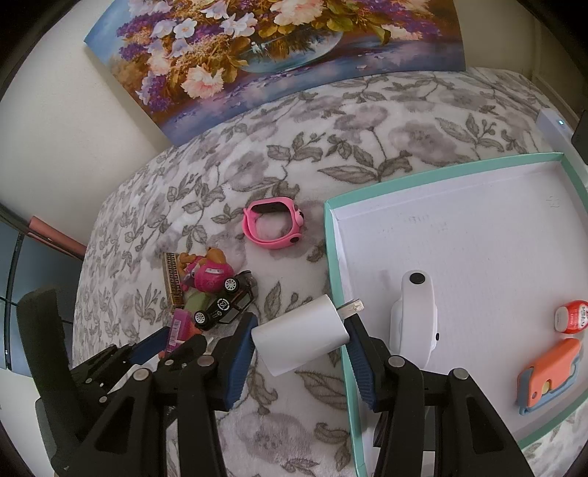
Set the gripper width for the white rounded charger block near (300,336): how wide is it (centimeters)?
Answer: It's about 2.5 cm across.
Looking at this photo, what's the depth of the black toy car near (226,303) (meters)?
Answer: Depth: 0.182 m.
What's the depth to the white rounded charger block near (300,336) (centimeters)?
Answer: Around 9.7 cm.
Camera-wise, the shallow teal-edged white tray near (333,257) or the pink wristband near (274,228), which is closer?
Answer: That would be the shallow teal-edged white tray.
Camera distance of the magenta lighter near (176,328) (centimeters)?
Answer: The magenta lighter near (176,328) sits about 19.1 cm away.
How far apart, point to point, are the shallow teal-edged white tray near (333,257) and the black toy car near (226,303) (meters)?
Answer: Estimated: 0.096 m.
